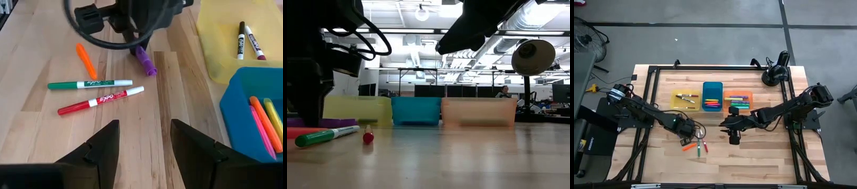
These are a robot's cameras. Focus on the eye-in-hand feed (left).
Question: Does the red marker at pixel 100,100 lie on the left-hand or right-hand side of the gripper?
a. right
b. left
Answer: b

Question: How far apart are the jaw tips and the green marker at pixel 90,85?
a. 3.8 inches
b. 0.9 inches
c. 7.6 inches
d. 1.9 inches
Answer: c

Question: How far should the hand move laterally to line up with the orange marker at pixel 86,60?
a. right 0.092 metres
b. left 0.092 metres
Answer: b

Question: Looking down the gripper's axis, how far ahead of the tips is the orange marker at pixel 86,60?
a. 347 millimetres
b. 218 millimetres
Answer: b

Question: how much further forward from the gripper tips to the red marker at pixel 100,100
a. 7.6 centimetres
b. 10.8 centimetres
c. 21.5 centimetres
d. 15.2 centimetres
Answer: d

